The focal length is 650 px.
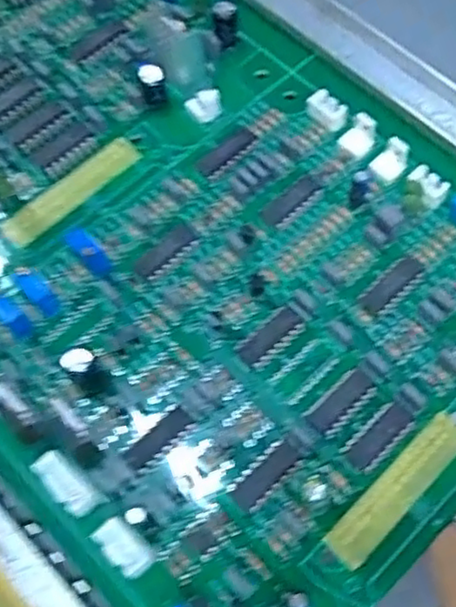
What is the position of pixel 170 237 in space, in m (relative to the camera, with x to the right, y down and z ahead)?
(-0.015, -0.018, 0.182)

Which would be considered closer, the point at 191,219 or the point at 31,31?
the point at 191,219

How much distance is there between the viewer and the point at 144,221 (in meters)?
0.19

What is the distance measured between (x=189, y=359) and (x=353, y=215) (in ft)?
0.20

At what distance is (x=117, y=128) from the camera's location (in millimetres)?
204

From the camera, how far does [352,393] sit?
15.7cm

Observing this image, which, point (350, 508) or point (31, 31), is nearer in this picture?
point (350, 508)

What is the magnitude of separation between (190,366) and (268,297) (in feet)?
0.09

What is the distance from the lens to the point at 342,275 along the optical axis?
0.571ft

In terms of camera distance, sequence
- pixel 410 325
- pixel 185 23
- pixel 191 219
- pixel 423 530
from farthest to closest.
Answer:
1. pixel 185 23
2. pixel 191 219
3. pixel 410 325
4. pixel 423 530

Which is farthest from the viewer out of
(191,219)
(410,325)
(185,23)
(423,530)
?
(185,23)

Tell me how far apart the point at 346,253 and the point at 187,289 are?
4.4cm

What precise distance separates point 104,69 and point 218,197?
60 mm

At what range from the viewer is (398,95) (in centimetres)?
19.3

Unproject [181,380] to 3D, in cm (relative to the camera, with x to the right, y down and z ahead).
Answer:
(-1.2, 2.0, 16.5)

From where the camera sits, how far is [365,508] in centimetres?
14.6

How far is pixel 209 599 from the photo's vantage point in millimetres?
141

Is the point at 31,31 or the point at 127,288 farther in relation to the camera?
the point at 31,31

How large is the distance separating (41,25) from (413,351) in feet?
0.52

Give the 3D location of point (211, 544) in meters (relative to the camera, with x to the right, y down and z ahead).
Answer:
(-0.004, 0.055, 0.144)

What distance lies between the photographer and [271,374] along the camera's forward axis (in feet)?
0.54

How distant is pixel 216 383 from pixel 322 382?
0.03 m

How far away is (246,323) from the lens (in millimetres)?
171
